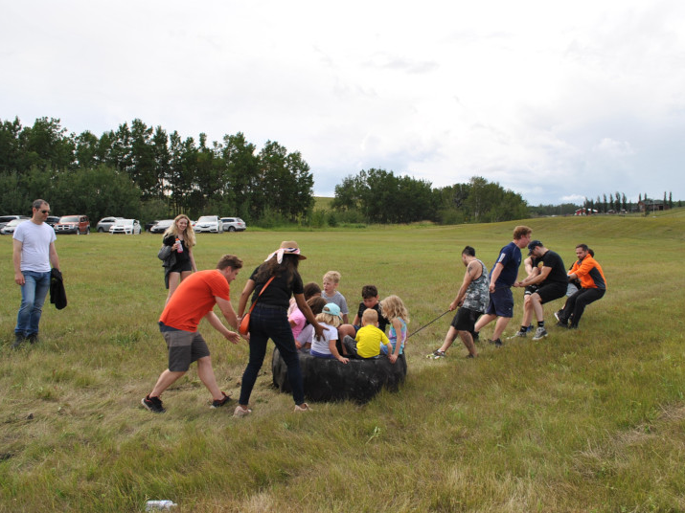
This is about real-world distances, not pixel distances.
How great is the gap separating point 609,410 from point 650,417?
1.13ft

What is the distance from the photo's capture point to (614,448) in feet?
12.7

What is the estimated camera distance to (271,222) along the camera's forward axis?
7057cm

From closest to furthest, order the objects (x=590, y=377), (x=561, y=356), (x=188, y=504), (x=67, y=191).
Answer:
(x=188, y=504)
(x=590, y=377)
(x=561, y=356)
(x=67, y=191)

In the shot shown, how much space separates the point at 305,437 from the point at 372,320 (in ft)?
5.97

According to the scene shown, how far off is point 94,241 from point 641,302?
3115cm

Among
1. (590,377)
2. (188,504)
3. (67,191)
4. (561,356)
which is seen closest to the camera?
(188,504)

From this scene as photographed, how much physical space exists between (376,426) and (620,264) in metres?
22.4

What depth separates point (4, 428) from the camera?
4562 mm

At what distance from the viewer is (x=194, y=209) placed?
258ft

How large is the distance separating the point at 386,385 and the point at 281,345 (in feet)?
4.54

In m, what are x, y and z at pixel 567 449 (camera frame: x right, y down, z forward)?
(1.90, 1.63, 3.88)

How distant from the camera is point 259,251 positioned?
2671cm

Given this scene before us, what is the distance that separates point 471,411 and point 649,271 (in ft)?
61.1

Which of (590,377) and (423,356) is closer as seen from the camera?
(590,377)

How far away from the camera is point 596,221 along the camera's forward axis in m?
55.5

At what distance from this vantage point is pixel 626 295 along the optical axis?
13093 mm

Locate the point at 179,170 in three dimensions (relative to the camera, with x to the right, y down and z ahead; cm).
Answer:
(-2722, -1432, 7709)

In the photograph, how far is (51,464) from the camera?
3877 mm

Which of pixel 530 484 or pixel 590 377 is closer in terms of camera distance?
pixel 530 484

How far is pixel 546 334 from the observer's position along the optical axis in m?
8.31

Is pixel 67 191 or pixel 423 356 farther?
pixel 67 191

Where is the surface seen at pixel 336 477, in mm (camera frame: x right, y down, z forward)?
(-44, 1697, 3543)
